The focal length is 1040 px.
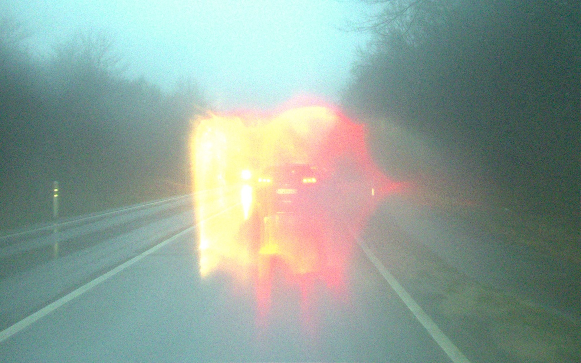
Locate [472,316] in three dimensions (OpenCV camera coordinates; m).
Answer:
(1.97, 1.47, 11.06)

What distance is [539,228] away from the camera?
23669mm

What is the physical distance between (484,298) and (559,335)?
2371 mm

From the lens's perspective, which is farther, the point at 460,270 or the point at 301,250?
the point at 301,250

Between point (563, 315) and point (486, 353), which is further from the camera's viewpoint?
point (563, 315)

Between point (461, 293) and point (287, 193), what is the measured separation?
12.5 metres

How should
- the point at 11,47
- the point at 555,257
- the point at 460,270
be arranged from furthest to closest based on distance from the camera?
1. the point at 11,47
2. the point at 555,257
3. the point at 460,270

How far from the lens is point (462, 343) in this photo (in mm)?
8563

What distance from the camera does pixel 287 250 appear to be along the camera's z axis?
80.8ft

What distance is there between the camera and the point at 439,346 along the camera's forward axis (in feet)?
29.0

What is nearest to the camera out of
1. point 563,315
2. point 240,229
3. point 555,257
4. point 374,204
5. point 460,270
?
point 563,315

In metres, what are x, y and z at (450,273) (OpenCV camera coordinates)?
(2.28, 1.34, 14.60)

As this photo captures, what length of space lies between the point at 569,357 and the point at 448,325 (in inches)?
59.3

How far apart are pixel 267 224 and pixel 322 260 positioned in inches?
62.3

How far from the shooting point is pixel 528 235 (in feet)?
70.3

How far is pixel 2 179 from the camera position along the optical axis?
42.0 meters

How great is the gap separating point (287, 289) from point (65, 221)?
8623 millimetres

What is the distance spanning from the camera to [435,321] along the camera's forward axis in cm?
998

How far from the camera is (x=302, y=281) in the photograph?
24.5 meters

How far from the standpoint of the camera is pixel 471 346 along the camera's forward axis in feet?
28.1

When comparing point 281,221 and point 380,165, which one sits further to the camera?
point 380,165

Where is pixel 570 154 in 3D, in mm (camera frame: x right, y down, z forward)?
(10627, -887, 39051)

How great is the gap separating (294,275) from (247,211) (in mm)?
1880
